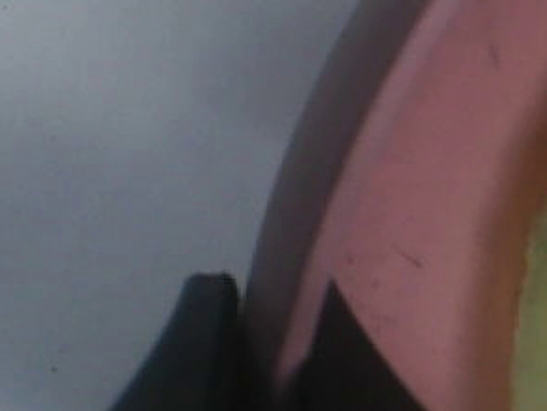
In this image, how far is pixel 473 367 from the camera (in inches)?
5.49

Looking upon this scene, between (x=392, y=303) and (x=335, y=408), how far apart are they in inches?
1.83

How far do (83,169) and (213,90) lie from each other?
0.147 ft

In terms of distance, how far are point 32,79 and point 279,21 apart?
0.07 meters

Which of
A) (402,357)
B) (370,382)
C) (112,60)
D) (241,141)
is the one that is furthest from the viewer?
(241,141)

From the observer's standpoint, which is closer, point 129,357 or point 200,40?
point 200,40

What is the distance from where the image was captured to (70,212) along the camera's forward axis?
10.79 inches

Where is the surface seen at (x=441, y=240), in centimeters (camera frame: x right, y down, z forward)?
(2.3, 0.5, 13.2)

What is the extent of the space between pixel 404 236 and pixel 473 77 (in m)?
0.02

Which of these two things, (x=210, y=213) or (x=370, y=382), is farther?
(x=210, y=213)

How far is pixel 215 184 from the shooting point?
29.2 centimetres

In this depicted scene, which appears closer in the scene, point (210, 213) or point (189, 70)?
point (189, 70)

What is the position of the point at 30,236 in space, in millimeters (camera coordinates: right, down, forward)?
(-70, 9, 272)

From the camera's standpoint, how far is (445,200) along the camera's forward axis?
0.13 m

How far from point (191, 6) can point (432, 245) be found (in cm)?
15.2

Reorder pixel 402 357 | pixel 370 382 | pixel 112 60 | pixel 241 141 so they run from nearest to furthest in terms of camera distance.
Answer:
pixel 370 382, pixel 402 357, pixel 112 60, pixel 241 141

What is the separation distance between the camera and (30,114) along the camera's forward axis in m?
0.26

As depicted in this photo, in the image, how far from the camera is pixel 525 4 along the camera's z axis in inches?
4.82

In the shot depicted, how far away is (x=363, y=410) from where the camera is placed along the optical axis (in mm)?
87

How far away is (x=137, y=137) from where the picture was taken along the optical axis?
0.895ft

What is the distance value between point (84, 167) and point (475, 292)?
159 millimetres

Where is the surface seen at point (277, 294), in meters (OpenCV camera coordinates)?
(0.000, 0.009, 0.101)

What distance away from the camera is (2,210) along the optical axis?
265 mm
